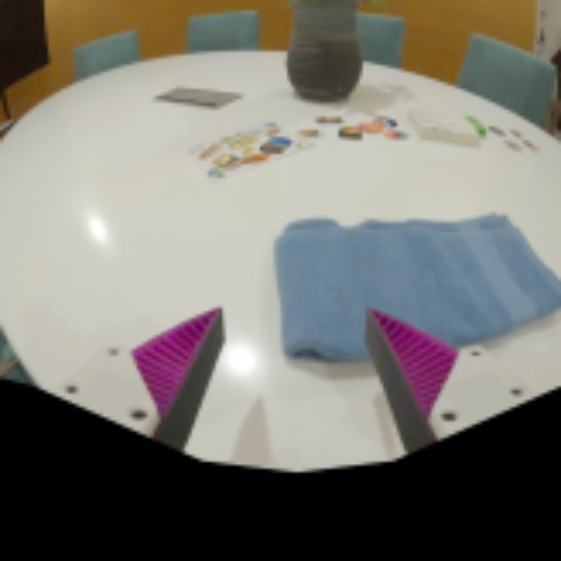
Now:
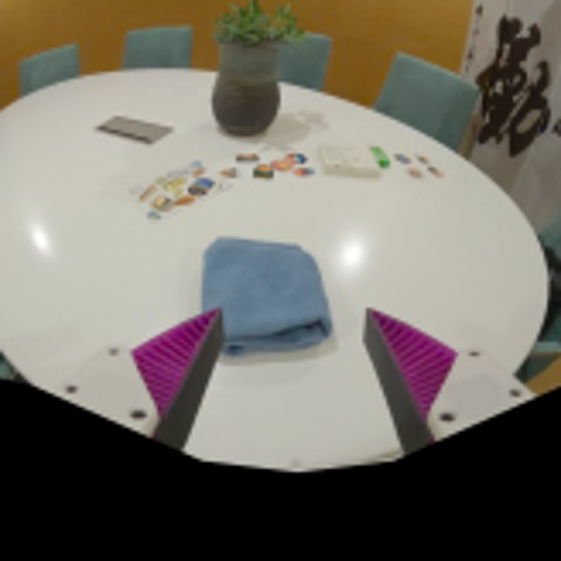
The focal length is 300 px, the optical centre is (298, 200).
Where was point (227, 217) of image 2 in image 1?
[309, 177]
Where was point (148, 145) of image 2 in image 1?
[214, 109]
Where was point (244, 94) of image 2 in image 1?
[323, 51]
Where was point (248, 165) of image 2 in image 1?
[331, 126]
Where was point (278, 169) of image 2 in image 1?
[367, 131]
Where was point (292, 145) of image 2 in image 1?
[379, 111]
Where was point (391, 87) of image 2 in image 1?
[470, 67]
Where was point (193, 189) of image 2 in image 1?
[266, 148]
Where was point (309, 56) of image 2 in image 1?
[383, 36]
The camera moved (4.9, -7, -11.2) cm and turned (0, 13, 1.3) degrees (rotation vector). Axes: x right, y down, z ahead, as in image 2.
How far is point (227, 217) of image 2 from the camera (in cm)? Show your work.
In image 1: (309, 177)
Lens distortion: small
Without the rotation = (309, 177) rotated by (0, -13, -1.3) degrees = (240, 177)
Disparity in y = 177 - 217 = -40 px
Pixels from centre = 177 - 200 = -23 px
Depth = (focal length * move down - pixels from centre * move ahead) / disparity = (300 * (-7) - (-23) * (-11.2)) / (-40) = (-2100 - 257.6) / (-40) = -2357.6 / (-40) = 58.9 cm
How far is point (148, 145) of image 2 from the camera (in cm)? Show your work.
In image 1: (214, 109)
Lens distortion: too large to triangulate
Estimated depth ~ 77.5 cm
